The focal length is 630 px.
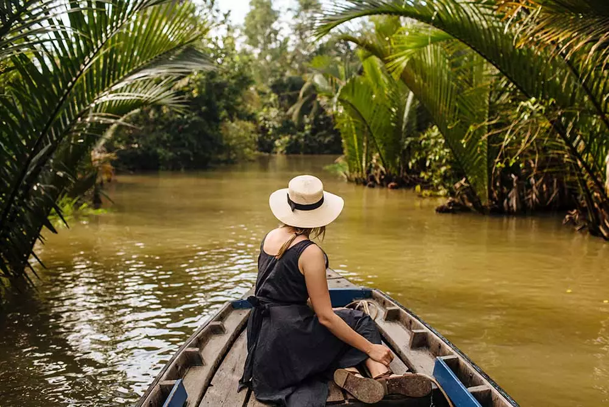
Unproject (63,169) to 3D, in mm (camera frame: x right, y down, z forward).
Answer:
(-2612, -363, 6824)

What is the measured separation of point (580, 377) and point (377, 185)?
45.4 feet

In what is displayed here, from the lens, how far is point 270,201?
3436mm

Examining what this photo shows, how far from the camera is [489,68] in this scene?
10.7 m

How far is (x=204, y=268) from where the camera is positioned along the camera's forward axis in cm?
773

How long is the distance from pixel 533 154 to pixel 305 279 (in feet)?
29.4

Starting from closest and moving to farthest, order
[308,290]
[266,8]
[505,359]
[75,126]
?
[308,290], [505,359], [75,126], [266,8]

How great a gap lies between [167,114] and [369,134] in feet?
38.7

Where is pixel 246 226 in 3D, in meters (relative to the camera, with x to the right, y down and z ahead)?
(-1.00, 0.39, 10.95)

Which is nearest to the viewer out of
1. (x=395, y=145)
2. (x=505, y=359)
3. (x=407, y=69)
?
(x=505, y=359)

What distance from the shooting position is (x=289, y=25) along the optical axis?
59.7 meters

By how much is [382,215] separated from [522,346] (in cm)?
724

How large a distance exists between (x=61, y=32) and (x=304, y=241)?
10.6 feet

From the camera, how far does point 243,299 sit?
4.49 m

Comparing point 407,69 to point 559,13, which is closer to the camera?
point 559,13

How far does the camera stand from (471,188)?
1195 cm

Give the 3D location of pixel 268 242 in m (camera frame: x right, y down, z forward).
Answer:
(-0.19, 0.20, 3.29)

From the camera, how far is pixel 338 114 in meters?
18.8

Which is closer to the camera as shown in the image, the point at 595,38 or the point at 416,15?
the point at 595,38

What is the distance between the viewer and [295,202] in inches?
128

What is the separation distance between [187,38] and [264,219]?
5.39 metres

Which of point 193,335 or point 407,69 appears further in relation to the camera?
point 407,69

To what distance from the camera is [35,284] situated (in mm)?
6969
